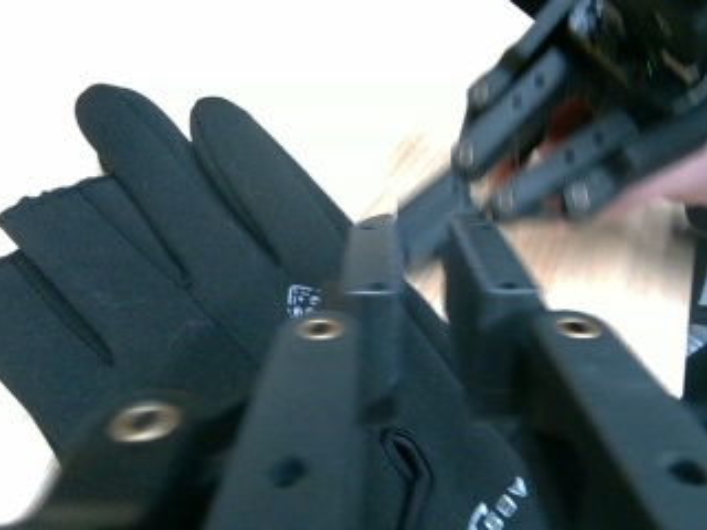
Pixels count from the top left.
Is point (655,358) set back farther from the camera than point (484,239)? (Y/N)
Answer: Y.
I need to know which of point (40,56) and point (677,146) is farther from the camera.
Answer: Point (40,56).
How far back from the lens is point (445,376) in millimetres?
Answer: 167 mm.
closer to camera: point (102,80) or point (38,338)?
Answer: Point (38,338).
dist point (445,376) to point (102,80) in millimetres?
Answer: 170 mm.
